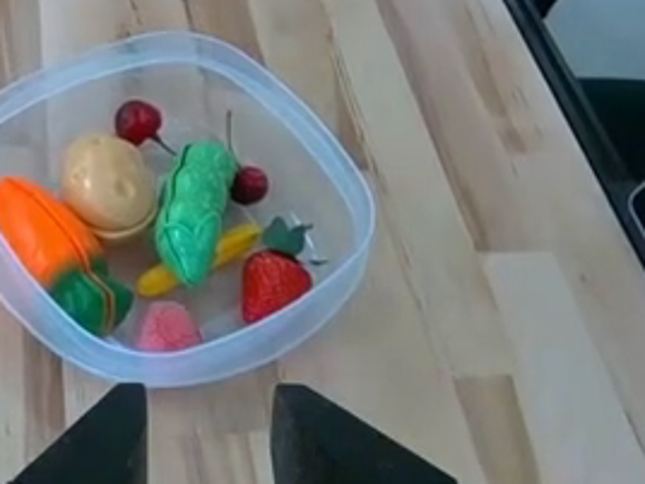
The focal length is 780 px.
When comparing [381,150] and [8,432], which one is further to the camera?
[381,150]

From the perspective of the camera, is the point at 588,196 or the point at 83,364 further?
the point at 588,196

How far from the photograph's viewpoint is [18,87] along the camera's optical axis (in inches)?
15.99

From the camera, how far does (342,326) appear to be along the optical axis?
0.391 m

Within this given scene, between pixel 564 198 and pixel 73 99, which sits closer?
pixel 73 99

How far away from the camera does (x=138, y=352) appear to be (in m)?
0.314

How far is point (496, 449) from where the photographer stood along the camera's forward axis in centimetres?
37.6

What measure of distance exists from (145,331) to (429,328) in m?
0.146

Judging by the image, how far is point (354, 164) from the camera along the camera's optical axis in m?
0.463

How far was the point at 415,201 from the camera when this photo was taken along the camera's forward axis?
0.455 metres

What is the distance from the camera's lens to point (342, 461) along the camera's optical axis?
8.2 centimetres

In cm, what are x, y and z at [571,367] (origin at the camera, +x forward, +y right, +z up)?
(41.8, 12.1, -6.3)

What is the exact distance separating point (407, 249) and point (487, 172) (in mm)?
85

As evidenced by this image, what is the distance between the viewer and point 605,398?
413 millimetres

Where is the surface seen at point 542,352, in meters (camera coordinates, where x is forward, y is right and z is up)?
(0.418, 0.107, -0.056)

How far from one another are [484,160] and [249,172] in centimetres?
16.0

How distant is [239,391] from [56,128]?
0.177 meters

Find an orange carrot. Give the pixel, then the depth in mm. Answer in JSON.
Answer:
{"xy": [32, 229], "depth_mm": 317}

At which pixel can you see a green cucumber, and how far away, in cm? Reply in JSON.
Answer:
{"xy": [196, 205], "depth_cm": 34.7}
